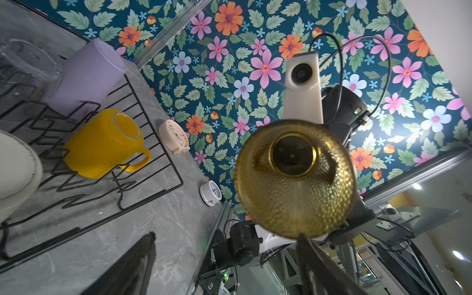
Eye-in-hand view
- The lilac tumbler: lateral and vertical shift needed to align the TCP? (Unit: meters)
= left by 0.22, up by 0.08
- So is the dish rack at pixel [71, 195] left of the fingers, or right of them?
= left
- Range to the dish rack? (Unit: meters) Just the number.
= 0.27
- Distance of the yellow mug from the gripper fingertips? (Unit: meters) Just the number.
= 0.25
- how far do the fingers have to go forward to get to the lilac tumbler
(Unit: meters) Just the number.
= 0.24
